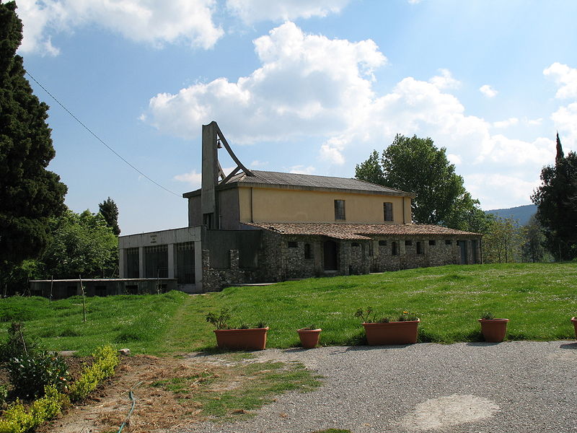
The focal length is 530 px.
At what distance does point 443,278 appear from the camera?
78.8ft

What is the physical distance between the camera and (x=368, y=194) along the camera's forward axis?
139 ft

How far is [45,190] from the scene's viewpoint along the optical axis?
1461 centimetres

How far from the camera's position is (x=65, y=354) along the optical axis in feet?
34.0

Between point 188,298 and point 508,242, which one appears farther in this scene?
point 508,242

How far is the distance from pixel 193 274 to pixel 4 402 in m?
24.9

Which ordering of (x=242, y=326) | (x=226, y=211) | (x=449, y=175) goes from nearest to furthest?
(x=242, y=326) < (x=226, y=211) < (x=449, y=175)

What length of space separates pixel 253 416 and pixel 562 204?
50.1 m

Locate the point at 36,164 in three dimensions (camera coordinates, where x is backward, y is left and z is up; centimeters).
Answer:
(-1457, 696, 142)

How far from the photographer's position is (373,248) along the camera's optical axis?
37250 millimetres

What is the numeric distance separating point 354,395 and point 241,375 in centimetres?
236

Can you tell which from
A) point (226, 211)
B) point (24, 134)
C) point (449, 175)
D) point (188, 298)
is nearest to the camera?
point (24, 134)

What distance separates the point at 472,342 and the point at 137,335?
799 centimetres

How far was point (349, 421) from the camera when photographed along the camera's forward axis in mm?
6008

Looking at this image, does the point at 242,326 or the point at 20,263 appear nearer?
the point at 242,326

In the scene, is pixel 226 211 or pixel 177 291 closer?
pixel 177 291

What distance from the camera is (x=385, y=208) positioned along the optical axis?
43812 millimetres

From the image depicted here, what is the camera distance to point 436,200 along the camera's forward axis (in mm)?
63562

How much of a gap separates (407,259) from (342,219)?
5.67 m

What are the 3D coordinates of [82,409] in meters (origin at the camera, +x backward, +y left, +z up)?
(-7.01, 2.74, -2.56)

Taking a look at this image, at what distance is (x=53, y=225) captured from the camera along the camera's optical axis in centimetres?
4606

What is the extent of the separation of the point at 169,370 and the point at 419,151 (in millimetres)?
58235

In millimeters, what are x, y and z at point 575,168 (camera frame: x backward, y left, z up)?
(-50312, -27415, 4575)
